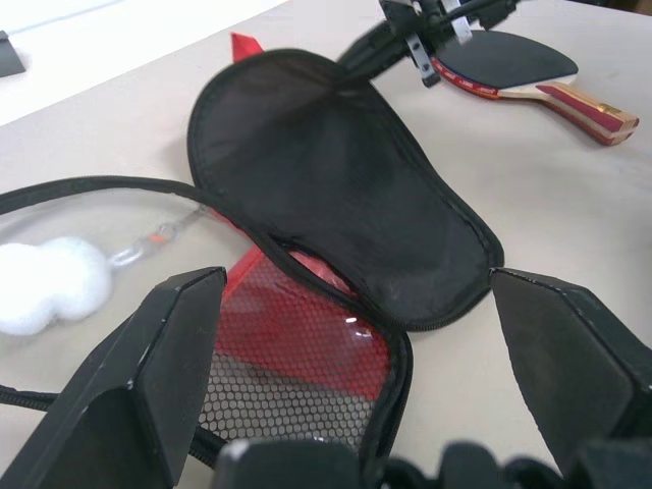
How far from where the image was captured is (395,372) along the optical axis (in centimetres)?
20.8

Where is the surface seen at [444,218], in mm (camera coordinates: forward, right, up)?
(275, 81, 21)

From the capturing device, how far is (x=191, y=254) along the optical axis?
0.25m

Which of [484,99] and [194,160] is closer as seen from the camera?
[194,160]

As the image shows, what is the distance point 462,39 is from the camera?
0.875 feet

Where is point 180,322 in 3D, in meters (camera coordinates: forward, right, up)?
(0.072, -0.026, -0.013)

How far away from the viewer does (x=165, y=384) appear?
0.07 meters

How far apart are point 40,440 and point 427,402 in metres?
0.18

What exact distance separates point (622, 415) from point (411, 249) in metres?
0.20

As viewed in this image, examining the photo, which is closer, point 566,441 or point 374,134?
point 566,441

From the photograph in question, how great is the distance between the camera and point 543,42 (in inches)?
19.39

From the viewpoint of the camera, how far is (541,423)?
3.16 inches

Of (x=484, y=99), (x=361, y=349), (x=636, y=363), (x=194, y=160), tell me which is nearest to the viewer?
(x=636, y=363)

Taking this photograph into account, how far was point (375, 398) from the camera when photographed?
0.659 ft

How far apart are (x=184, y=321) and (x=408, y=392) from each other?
0.503ft

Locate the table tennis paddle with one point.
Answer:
(504, 57)

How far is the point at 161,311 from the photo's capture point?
69 millimetres

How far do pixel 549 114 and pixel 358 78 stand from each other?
0.20 meters
